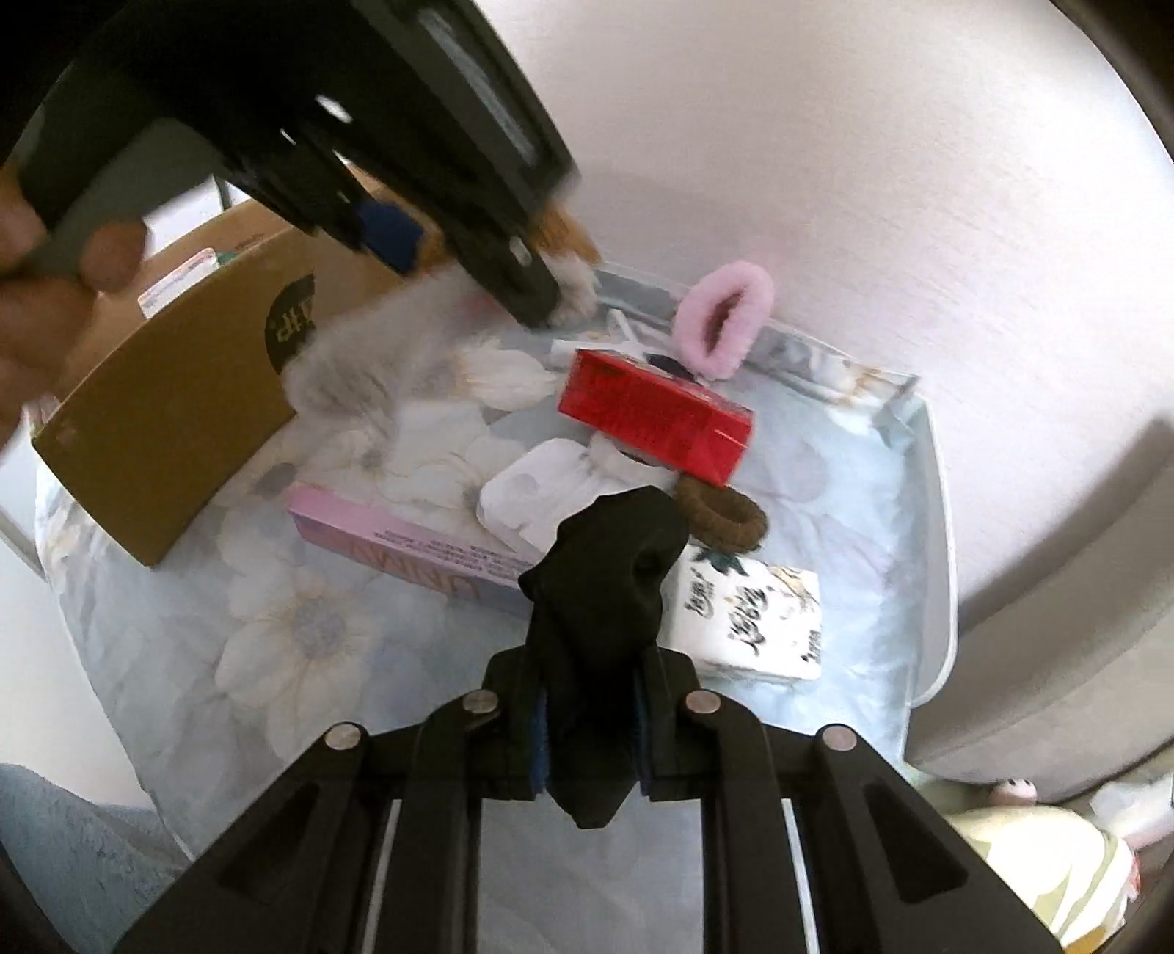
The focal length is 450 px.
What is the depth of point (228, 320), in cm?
14.4
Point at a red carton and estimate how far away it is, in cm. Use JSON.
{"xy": [662, 415], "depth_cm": 19.2}
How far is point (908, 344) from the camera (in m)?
0.21
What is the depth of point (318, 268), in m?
0.18
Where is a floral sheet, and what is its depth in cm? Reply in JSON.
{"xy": [221, 657], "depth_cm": 13.5}
